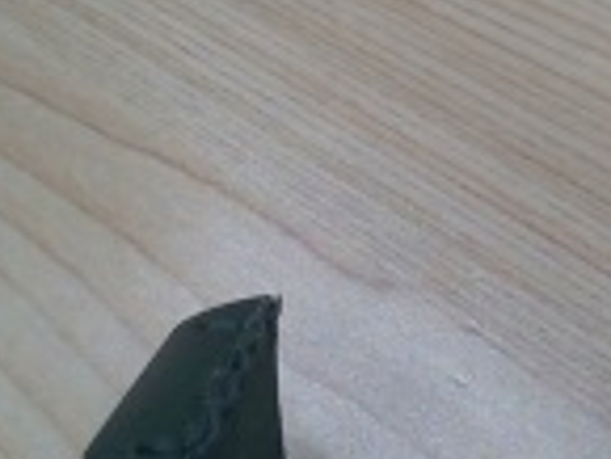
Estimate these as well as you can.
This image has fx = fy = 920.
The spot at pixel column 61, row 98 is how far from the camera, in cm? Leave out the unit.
15.8

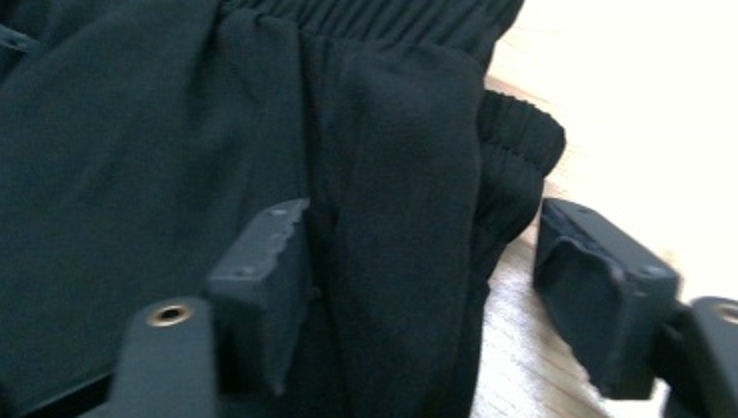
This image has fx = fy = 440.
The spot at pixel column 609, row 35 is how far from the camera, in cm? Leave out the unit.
14.7

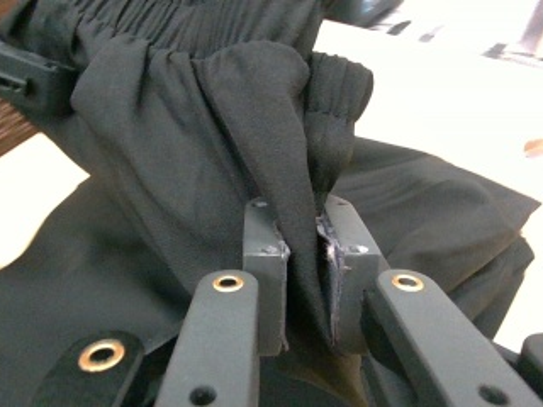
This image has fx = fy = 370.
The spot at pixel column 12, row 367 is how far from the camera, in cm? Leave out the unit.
21.0

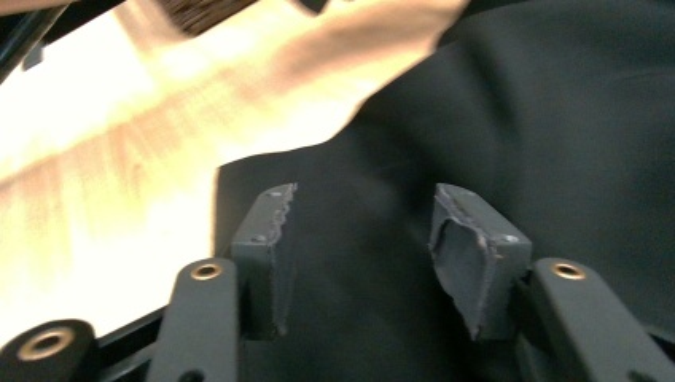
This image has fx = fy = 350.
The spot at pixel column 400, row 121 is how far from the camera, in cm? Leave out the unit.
20.4

